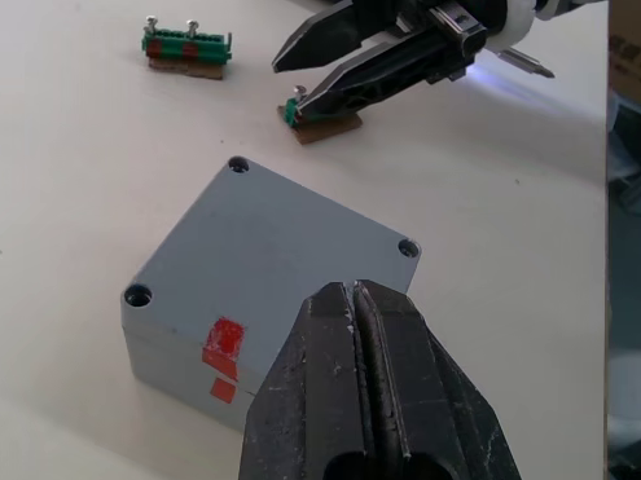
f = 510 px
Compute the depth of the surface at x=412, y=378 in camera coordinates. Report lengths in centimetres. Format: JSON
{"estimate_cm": 6.5}
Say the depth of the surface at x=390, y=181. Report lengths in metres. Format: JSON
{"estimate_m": 0.274}
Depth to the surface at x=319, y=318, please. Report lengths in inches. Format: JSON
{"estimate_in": 3.1}
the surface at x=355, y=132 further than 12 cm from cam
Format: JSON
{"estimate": true}
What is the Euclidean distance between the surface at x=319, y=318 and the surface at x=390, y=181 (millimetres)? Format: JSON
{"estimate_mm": 204}
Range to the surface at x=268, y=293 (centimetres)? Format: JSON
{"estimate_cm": 15.3}
